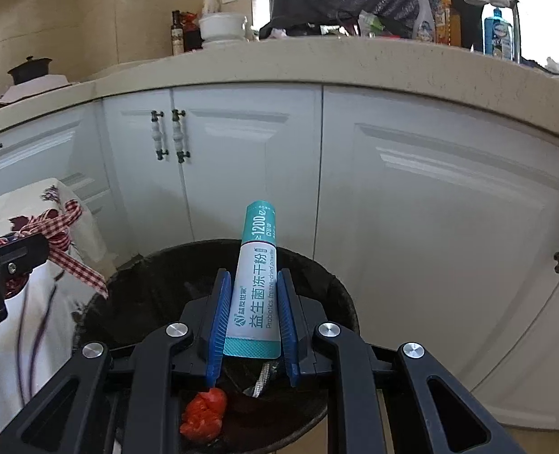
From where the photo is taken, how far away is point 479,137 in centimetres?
25.7

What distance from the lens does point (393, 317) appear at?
0.454 m

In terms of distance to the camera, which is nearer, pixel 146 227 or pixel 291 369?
pixel 291 369

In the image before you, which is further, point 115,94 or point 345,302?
point 115,94

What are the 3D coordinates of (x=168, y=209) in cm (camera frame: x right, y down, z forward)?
(-30.3, -4.7, 71.3)

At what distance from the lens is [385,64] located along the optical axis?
26.2cm

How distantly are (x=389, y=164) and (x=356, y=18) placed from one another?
2.196ft

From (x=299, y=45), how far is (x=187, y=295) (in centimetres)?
35.7

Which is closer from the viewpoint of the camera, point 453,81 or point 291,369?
point 291,369

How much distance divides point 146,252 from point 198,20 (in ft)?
3.056

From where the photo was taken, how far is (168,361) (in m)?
0.064

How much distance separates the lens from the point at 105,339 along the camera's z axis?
24.1cm

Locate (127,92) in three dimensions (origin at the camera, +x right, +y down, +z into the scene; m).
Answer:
(-0.390, -0.348, 0.576)

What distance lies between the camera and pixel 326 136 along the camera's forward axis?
1.250ft

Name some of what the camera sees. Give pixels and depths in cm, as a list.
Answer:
- black-lined trash bin [146,279]: 30.9 cm
- crumpled red scrap [204,413]: 25.9 cm
- teal-and-white tube [256,279]: 12.5 cm

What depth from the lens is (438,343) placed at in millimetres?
414

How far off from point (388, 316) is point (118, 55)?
110.9 cm

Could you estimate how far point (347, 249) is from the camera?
45.2 cm
